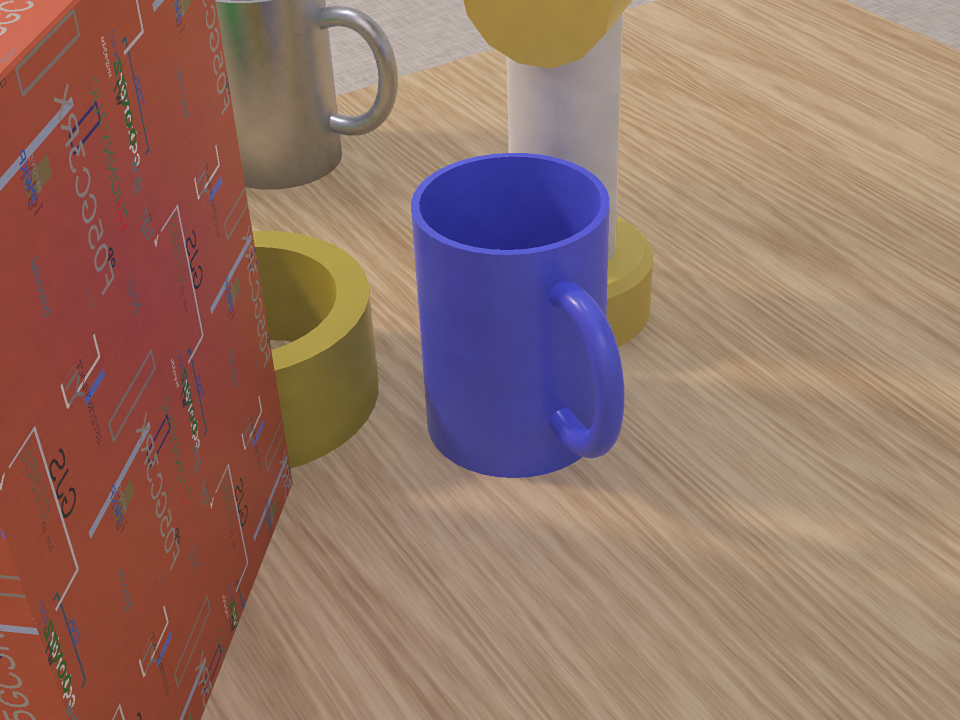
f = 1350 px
The depth of the mug located at column 516, row 314 is 0.47 metres.
The range from the camera to the point at column 946, row 347 is 0.57 metres.
The camera is separated from the point at column 53, row 705 by 0.33 metres.
The camera's distance to the point at column 495, row 103 is greater than its distance to the point at column 590, row 271 by 0.29 metres.
A string stretched from the mug located at column 516, row 314 to the point at column 244, row 323 would measure 0.09 metres.
